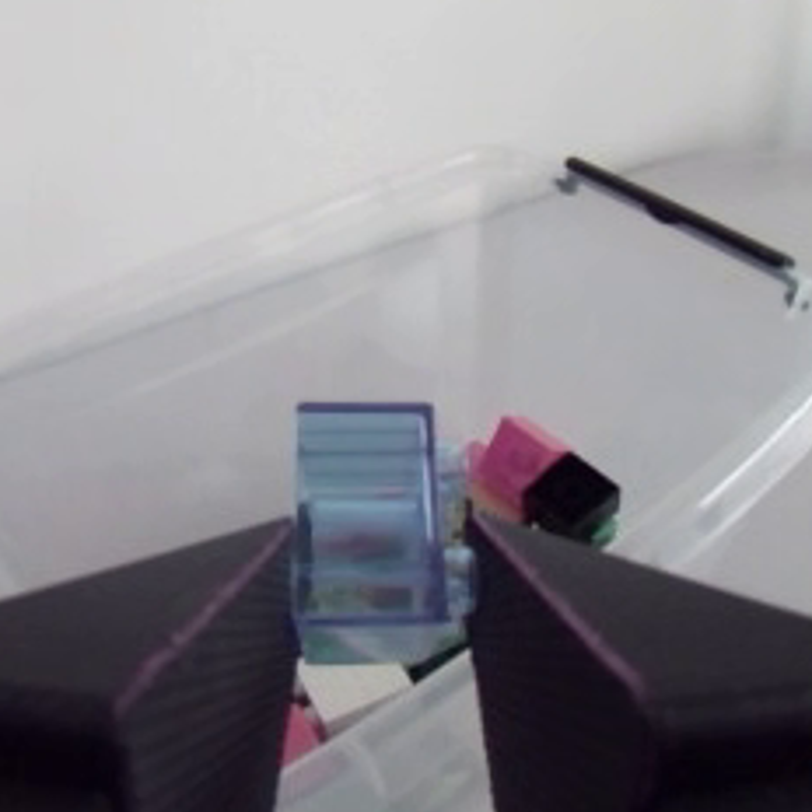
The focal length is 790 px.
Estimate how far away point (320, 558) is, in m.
0.100
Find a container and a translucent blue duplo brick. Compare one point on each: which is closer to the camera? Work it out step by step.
Container: at (701, 327), depth ≈ 28.2 cm
Translucent blue duplo brick: at (372, 509), depth ≈ 10.3 cm
Depths: 10.3 < 28.2
Answer: translucent blue duplo brick
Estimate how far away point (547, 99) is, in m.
0.651
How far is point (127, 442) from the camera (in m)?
0.278
